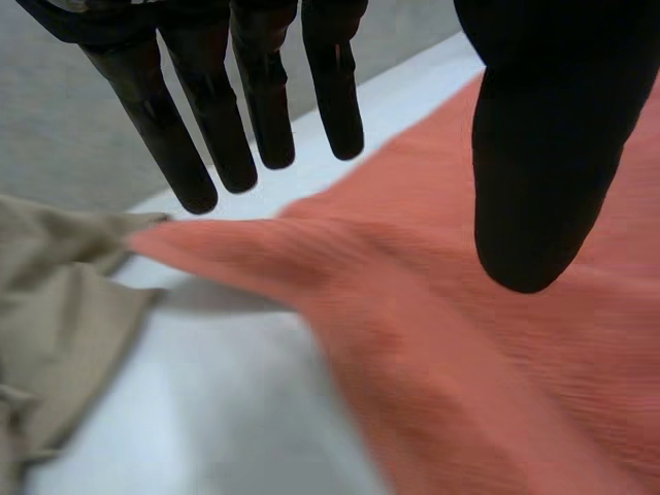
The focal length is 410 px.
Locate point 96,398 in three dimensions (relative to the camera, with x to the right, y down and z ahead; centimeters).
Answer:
(-15.3, 9.6, 26.1)

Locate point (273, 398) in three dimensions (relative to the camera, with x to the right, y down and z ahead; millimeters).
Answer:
(-31, 79, 217)

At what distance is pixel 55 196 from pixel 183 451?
55.4cm

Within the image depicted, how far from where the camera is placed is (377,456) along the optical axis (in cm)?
17.2

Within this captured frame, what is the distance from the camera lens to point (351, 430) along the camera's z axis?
18.6 cm

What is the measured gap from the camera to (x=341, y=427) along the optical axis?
0.189 meters

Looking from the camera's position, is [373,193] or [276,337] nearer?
[276,337]

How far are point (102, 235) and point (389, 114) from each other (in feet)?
1.297

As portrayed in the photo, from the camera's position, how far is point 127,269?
0.424 m

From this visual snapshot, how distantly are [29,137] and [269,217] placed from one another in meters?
0.417

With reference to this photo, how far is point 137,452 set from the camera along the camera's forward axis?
8.63 inches

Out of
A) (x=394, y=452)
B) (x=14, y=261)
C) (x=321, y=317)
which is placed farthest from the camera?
(x=14, y=261)

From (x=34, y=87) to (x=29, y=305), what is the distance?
418 millimetres

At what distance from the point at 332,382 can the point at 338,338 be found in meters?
0.024

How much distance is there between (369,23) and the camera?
0.808 m

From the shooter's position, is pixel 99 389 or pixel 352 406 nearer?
pixel 352 406

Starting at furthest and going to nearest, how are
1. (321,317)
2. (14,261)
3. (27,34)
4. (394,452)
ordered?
(27,34)
(14,261)
(321,317)
(394,452)

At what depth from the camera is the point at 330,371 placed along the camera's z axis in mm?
218

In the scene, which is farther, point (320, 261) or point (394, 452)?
point (320, 261)

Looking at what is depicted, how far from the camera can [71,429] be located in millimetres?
245

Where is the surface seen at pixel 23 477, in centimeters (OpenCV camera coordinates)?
(-17.4, 12.9, 22.8)

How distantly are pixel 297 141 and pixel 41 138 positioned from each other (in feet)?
1.207

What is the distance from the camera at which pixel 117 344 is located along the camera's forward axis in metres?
0.287
